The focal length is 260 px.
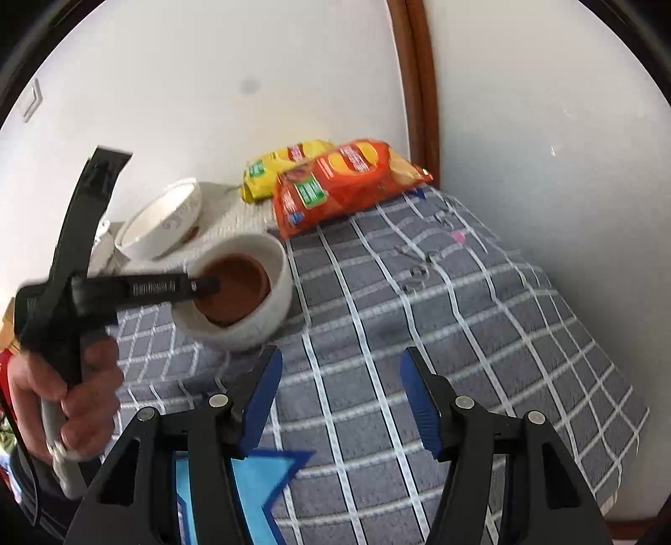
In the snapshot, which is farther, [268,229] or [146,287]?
[268,229]

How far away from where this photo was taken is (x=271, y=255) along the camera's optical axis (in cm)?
23.9

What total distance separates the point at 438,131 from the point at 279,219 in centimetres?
38.6

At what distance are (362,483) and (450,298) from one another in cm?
16.4

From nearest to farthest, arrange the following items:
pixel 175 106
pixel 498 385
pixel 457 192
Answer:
pixel 498 385 → pixel 175 106 → pixel 457 192

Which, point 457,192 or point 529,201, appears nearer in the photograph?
point 529,201

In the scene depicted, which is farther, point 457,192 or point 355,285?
point 457,192

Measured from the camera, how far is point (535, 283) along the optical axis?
210 mm

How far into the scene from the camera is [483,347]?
7.14 inches

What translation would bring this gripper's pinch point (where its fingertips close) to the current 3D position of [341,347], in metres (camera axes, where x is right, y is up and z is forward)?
(-0.001, -0.013, 0.075)

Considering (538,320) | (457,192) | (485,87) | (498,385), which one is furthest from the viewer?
(457,192)

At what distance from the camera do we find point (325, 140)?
1.530 feet

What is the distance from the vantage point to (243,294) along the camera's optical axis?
223 millimetres

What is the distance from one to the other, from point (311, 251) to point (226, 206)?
0.820 feet

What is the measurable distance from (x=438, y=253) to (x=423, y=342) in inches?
3.61

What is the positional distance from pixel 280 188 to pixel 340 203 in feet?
0.299

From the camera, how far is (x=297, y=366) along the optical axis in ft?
0.661

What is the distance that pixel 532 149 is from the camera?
240 mm

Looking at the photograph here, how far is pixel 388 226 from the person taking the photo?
30.3 cm

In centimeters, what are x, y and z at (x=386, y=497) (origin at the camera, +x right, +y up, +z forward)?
(3.1, -14.3, 12.9)

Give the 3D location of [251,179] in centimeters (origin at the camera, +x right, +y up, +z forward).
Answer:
(-14.0, 16.8, 36.7)

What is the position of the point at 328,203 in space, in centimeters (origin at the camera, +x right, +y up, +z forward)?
(-1.4, 9.5, 28.8)

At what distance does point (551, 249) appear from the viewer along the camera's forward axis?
10.89 inches

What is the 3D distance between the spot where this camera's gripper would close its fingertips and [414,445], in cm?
9.2

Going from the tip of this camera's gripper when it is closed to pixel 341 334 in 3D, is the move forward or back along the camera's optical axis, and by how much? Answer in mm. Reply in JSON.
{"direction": "forward", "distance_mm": 75}

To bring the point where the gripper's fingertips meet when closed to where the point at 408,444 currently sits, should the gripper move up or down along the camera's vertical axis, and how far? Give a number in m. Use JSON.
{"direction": "down", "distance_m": 0.074}

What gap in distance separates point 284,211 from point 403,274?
158 millimetres
